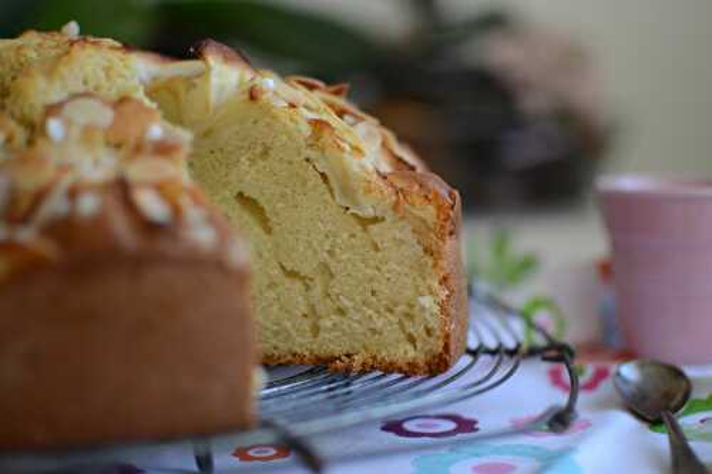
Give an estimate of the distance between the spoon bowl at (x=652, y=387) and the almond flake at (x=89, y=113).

23.5 centimetres.

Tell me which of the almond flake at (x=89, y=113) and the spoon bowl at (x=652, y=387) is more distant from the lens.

The spoon bowl.

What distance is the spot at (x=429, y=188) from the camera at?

55.0 centimetres.

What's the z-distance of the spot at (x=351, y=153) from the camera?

54.3 centimetres.

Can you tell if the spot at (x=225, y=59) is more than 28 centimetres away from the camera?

Yes.

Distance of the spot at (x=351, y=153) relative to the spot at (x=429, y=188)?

3.2 centimetres.

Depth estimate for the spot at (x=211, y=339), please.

45.5 centimetres.

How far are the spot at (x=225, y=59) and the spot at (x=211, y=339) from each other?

13.1 centimetres.

